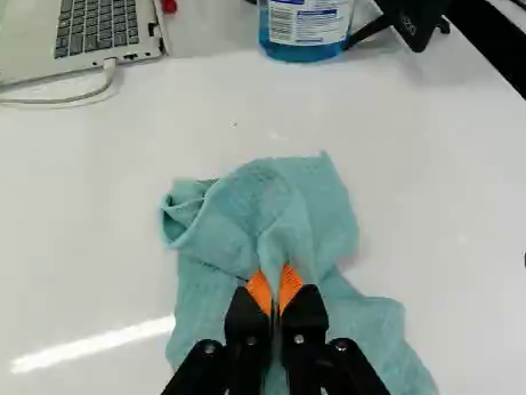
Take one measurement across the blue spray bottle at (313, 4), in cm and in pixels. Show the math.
Actual size ≈ 10.3 cm
Opposite edges: (258, 4), (354, 4)
Size in pixels = 354 − 258 = 96 px
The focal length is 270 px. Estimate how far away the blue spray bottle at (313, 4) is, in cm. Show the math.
Depth = focal length × actual size ÷ size in pixels = 270 × 10.3 ÷ 96 = 29.0 cm
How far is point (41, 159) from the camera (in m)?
0.269
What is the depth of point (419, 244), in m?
0.239
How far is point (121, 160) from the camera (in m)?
0.272
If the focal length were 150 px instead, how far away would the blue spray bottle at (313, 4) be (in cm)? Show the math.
Depth = focal length × actual size ÷ size in pixels = 150 × 10.3 ÷ 96 = 16.1 cm
